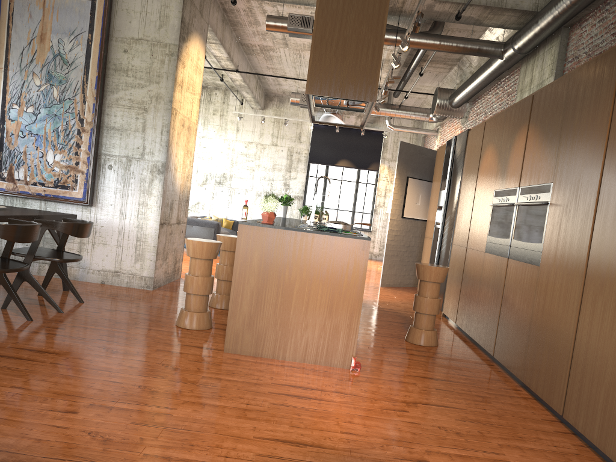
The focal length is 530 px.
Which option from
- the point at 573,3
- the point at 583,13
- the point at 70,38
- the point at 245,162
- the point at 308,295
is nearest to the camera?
the point at 308,295

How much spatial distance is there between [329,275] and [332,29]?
2.27m

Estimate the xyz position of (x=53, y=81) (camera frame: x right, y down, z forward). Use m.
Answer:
(-3.60, -2.35, 7.53)

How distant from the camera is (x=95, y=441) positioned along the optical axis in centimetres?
302

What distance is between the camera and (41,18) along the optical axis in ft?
24.5

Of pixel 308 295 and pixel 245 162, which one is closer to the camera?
pixel 308 295

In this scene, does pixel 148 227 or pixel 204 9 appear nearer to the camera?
pixel 148 227

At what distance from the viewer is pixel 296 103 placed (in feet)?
47.1

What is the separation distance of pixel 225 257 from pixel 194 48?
350 cm

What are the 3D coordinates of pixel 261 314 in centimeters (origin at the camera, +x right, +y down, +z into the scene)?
(-44, 63, 504)

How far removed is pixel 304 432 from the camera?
350cm

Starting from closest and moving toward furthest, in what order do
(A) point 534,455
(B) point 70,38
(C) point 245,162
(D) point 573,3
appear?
(A) point 534,455 → (D) point 573,3 → (B) point 70,38 → (C) point 245,162

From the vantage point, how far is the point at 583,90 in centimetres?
460

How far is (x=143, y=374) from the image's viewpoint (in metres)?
4.20

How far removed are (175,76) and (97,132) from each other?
1.35 m

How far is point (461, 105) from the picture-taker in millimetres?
12127

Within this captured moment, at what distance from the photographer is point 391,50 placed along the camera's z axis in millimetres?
10228

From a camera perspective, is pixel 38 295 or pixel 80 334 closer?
pixel 80 334

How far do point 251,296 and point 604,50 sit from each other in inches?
197

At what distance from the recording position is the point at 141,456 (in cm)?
291

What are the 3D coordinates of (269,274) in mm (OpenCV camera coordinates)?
(-359, 243, 5016)

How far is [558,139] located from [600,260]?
152 centimetres

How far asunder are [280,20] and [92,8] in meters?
2.80
